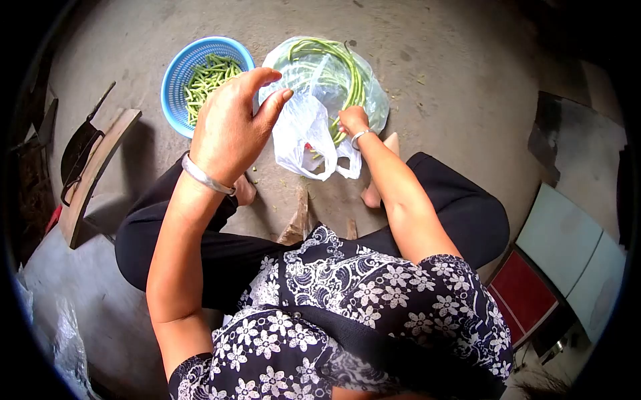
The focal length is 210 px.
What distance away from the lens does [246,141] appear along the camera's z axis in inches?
5.90

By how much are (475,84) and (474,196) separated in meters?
0.60

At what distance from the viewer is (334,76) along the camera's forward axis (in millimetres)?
464

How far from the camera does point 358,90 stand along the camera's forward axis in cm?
48.3

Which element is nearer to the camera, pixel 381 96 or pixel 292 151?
pixel 292 151

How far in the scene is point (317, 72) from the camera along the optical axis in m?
0.45

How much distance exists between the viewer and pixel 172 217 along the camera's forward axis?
143 mm

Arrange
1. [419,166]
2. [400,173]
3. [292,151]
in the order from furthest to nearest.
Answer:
[419,166] > [292,151] > [400,173]

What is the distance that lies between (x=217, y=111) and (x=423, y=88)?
2.208ft

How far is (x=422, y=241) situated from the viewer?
0.761 feet

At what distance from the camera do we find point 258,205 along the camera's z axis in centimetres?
65.4

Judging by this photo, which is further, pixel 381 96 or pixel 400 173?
pixel 381 96

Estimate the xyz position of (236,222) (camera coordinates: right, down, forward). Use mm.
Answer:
(-287, 84, 667)

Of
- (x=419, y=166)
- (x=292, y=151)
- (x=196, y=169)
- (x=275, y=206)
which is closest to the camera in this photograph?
(x=196, y=169)

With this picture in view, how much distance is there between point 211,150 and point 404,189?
0.26 metres

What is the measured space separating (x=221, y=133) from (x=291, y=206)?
1.768 ft

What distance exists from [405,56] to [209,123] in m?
0.63

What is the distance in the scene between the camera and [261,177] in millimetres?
614

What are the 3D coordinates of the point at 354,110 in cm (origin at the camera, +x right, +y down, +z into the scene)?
(8.1, -20.1, 43.4)

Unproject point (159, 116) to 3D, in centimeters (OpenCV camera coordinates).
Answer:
(-51.5, -26.3, 47.1)

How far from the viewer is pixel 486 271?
1113 mm

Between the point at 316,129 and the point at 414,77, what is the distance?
0.41 m

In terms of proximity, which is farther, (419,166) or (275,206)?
(275,206)
